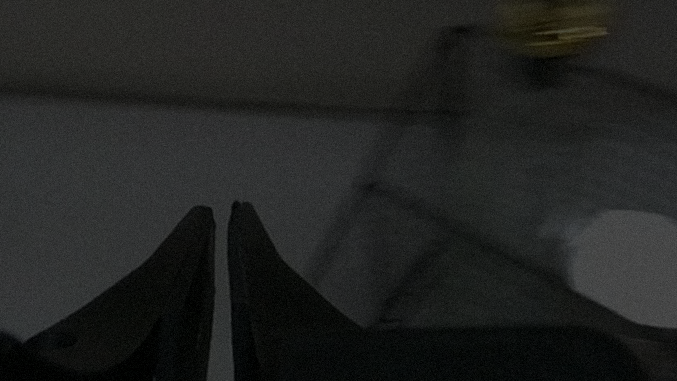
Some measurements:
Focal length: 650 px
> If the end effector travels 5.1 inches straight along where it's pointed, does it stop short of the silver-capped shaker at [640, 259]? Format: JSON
{"result": false}
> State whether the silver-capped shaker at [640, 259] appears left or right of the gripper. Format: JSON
{"result": "right"}
